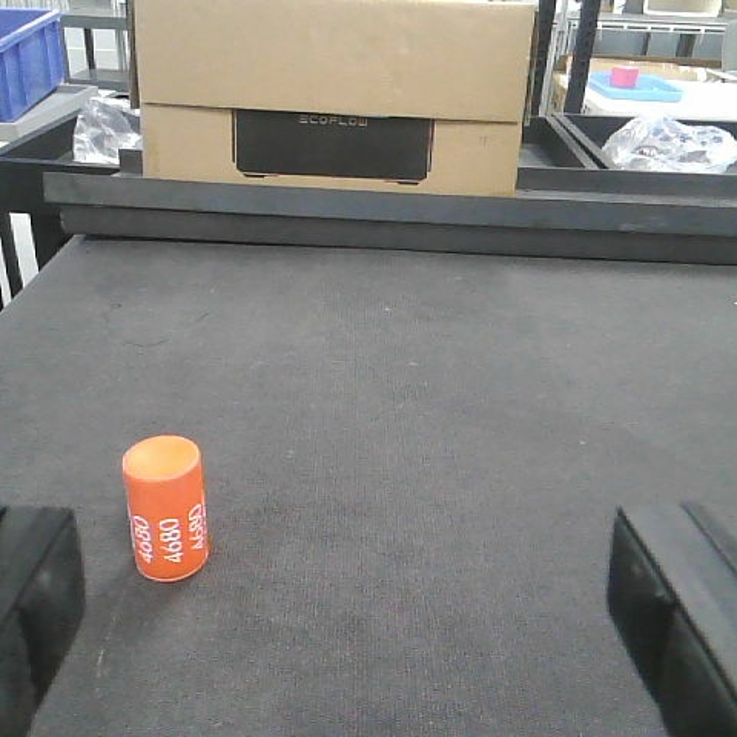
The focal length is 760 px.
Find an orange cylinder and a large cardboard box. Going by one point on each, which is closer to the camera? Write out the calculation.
Orange cylinder: pixel (163, 467), depth: about 43.3 cm
Large cardboard box: pixel (392, 95), depth: about 87.1 cm
Depths: 43.3 < 87.1
Closer to the camera: orange cylinder
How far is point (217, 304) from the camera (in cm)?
79.6
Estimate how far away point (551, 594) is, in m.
0.463
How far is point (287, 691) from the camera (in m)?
0.395
